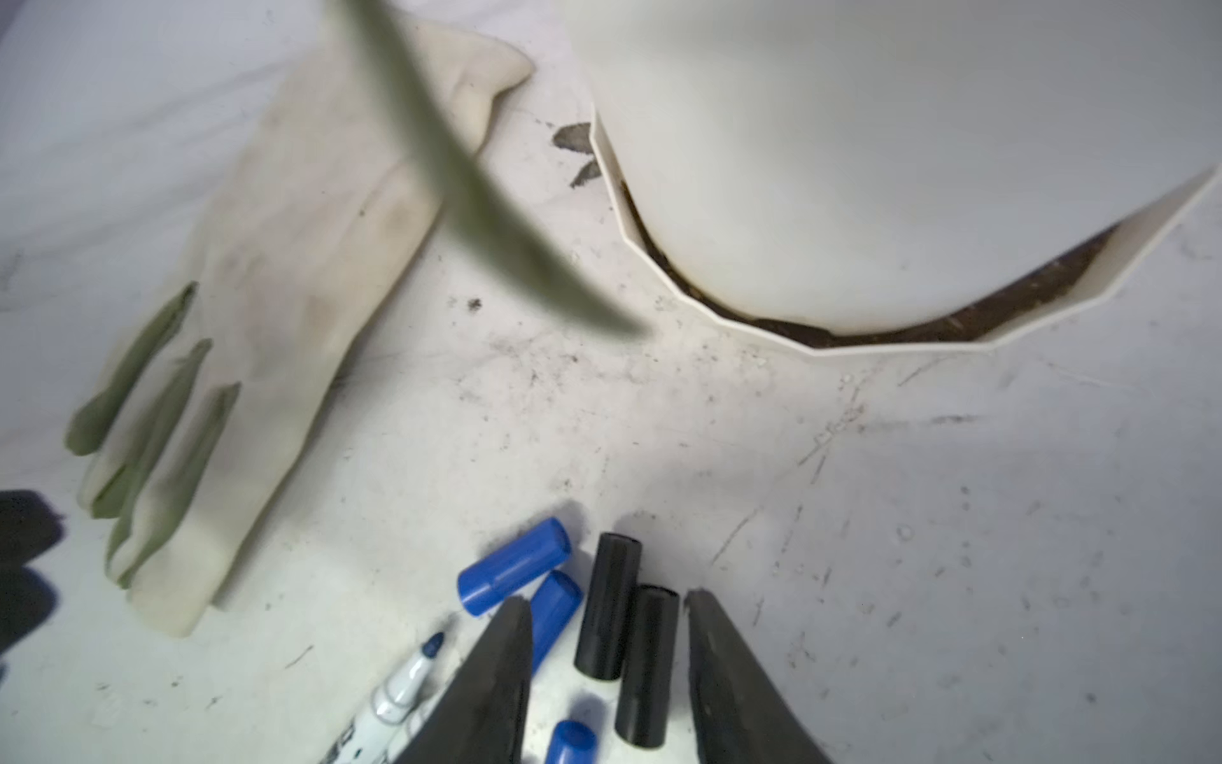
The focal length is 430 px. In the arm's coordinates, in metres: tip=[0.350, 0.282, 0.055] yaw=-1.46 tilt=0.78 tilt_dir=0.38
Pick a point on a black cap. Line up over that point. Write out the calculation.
Black cap: pixel (617, 561)
Going straight down, the gripper lands at: (622, 591)
Offset right in the image: about -0.002 m
Offset up in the image: about 0.007 m
Image right, in the arm's axes = (cos(yaw), sin(yaw)) = (cos(-1.46), sin(-1.46)) = (0.111, -0.994)
Image up, in the arm's axes = (-sin(yaw), cos(yaw)) = (0.994, 0.111)
Move = offset right * image right + offset up * image up = -0.002 * (0.111, -0.994) + 0.007 * (0.994, 0.111) = (0.007, 0.003) m
New position = tip + move = (0.350, 0.282) + (0.007, 0.003) = (0.357, 0.285) m
Distance to move = sqrt(0.007^2 + 0.003^2) = 0.008 m
Lined up to begin with (within 0.02 m)? 0.008 < 0.02, so yes
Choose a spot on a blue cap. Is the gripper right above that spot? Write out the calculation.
Blue cap: pixel (541, 547)
Going straight down, the gripper lands at: (622, 591)
Offset right in the image: about -0.025 m
Offset up in the image: about 0.010 m
Image right, in the arm's axes = (cos(yaw), sin(yaw)) = (cos(-1.46), sin(-1.46)) = (0.111, -0.994)
Image up, in the arm's axes = (-sin(yaw), cos(yaw)) = (0.994, 0.111)
Move = offset right * image right + offset up * image up = -0.025 * (0.111, -0.994) + 0.010 * (0.994, 0.111) = (0.007, 0.026) m
New position = tip + move = (0.350, 0.282) + (0.007, 0.026) = (0.357, 0.308) m
Distance to move = sqrt(0.007^2 + 0.026^2) = 0.027 m
Lined up (within 0.02 m)? 0.027 >= 0.02, so no
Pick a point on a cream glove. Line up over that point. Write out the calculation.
Cream glove: pixel (197, 417)
Going straight down, the gripper lands at: (622, 591)
Offset right in the image: about -0.168 m
Offset up in the image: about 0.053 m
Image right, in the arm's axes = (cos(yaw), sin(yaw)) = (cos(-1.46), sin(-1.46)) = (0.111, -0.994)
Image up, in the arm's axes = (-sin(yaw), cos(yaw)) = (0.994, 0.111)
Move = offset right * image right + offset up * image up = -0.168 * (0.111, -0.994) + 0.053 * (0.994, 0.111) = (0.034, 0.173) m
New position = tip + move = (0.350, 0.282) + (0.034, 0.173) = (0.384, 0.455) m
Distance to move = sqrt(0.034^2 + 0.173^2) = 0.176 m
Lined up to begin with (within 0.02 m)? 0.176 >= 0.02, so no
